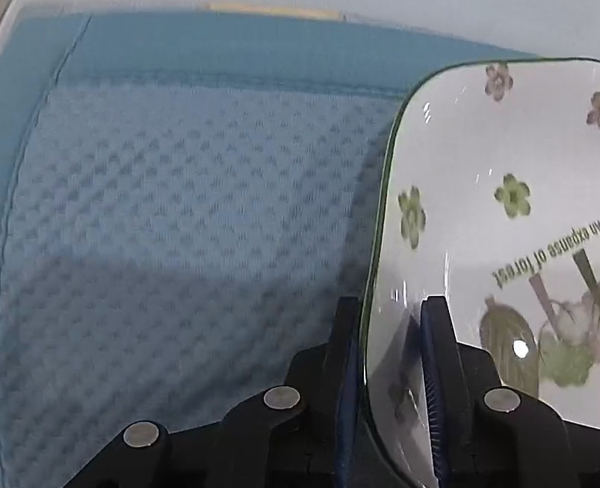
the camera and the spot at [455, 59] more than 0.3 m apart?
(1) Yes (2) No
2
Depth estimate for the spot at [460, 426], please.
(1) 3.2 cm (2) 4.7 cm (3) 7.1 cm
3
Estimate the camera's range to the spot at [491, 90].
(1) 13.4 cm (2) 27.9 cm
1
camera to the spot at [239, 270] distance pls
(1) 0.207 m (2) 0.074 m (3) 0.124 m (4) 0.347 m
3
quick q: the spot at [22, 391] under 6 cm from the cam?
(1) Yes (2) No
2
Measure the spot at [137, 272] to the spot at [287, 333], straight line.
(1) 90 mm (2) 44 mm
2
